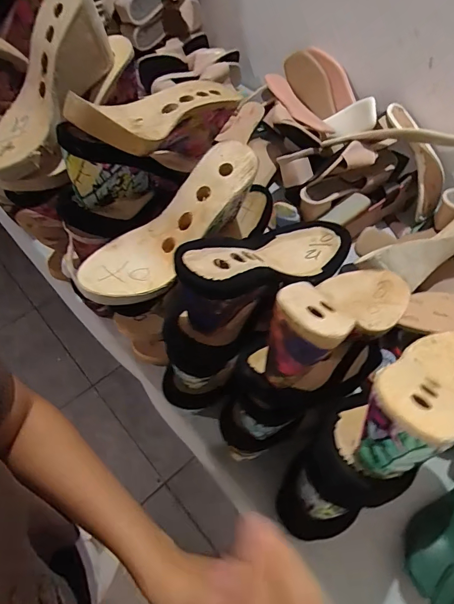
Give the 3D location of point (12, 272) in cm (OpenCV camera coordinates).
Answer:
(-79.7, -10.9, 150.0)

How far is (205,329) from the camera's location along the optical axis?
38.0cm

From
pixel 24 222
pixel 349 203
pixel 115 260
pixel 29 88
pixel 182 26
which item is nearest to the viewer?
pixel 115 260

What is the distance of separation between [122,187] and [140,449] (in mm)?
983

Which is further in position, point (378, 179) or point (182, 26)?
point (182, 26)

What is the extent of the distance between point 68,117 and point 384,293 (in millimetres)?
362

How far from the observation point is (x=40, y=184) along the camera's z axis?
508 millimetres

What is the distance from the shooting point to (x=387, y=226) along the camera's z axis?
79.3 centimetres

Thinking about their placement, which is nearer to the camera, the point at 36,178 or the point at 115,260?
the point at 115,260

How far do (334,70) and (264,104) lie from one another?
0.179m

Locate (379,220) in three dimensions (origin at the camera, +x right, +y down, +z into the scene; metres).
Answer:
(0.292, -0.157, 0.777)

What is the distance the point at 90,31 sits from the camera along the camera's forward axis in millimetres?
455

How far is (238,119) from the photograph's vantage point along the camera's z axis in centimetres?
86.3

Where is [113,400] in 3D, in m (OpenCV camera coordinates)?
(-0.364, 0.318, 1.305)

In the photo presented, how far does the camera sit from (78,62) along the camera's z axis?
1.569 feet

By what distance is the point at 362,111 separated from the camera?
30.22 inches

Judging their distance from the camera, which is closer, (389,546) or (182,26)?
(389,546)

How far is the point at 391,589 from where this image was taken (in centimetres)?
48.1

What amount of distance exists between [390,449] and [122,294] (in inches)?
11.02

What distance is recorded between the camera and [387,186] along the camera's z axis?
748mm

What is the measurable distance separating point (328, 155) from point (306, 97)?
29.9 centimetres

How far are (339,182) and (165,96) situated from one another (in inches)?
15.95

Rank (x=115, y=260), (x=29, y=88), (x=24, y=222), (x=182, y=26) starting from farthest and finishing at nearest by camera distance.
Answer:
(x=182, y=26), (x=24, y=222), (x=29, y=88), (x=115, y=260)
